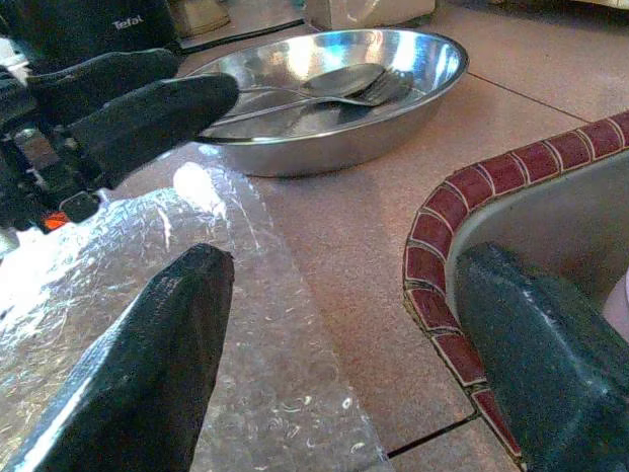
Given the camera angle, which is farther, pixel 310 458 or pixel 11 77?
pixel 11 77

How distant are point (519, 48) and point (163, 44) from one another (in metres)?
0.319

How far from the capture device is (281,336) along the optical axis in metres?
0.134

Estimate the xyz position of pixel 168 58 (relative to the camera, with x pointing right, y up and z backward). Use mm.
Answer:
(-75, 92, -208)

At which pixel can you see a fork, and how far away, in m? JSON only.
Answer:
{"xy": [383, 89], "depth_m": 0.257}

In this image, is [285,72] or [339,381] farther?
[285,72]

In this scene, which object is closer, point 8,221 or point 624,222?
point 8,221

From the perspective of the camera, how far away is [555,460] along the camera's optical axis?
0.065 metres

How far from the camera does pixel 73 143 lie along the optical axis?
0.498ft

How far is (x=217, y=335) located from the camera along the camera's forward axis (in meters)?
0.089

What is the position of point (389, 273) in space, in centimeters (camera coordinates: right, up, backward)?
(2.7, -1.4, -14.7)

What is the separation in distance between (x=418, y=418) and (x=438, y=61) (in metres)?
0.202

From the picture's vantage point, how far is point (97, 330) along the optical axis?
15.1cm

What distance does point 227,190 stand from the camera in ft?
0.680

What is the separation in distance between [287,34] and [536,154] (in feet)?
1.136

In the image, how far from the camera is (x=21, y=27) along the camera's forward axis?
350 millimetres

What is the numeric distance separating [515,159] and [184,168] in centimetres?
17.4

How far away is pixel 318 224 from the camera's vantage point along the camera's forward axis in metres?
0.176
